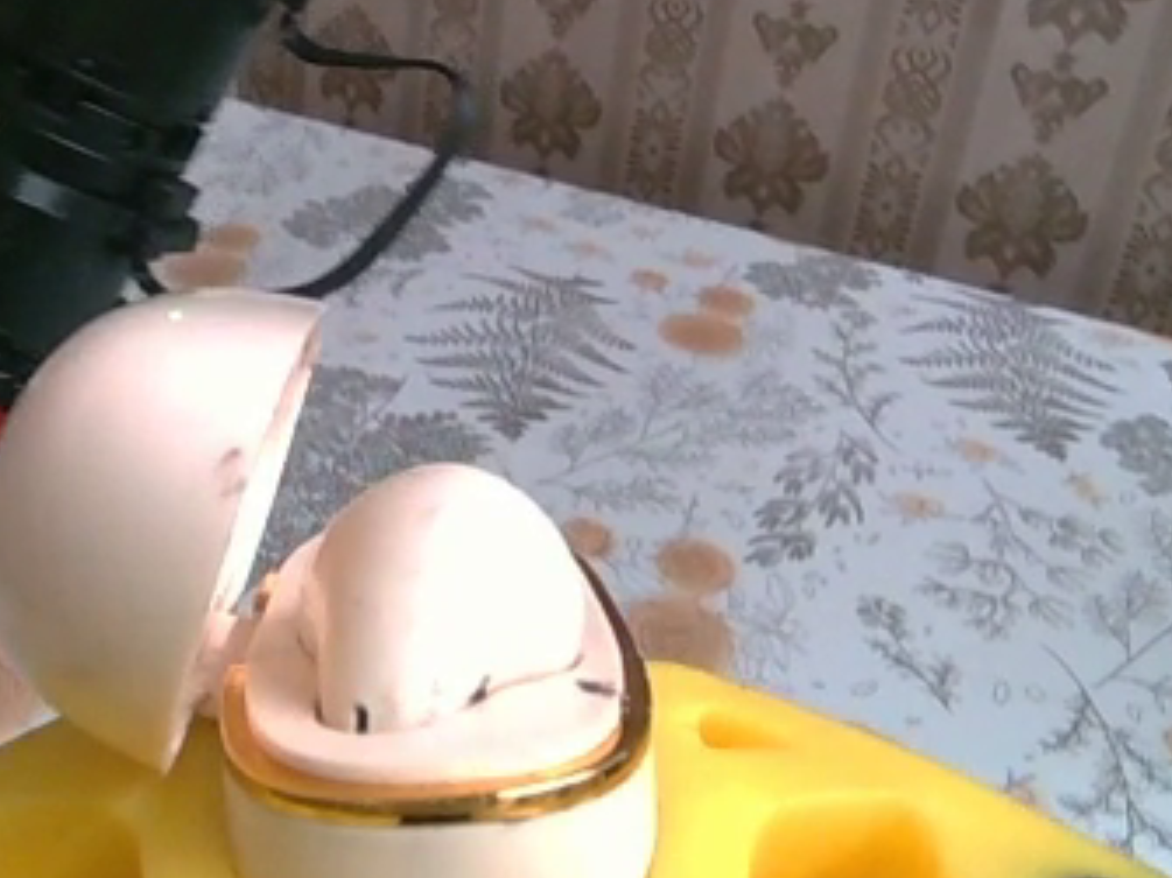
Do you know how wide the earbud at (x=449, y=589) is?
=> 1.4 centimeters
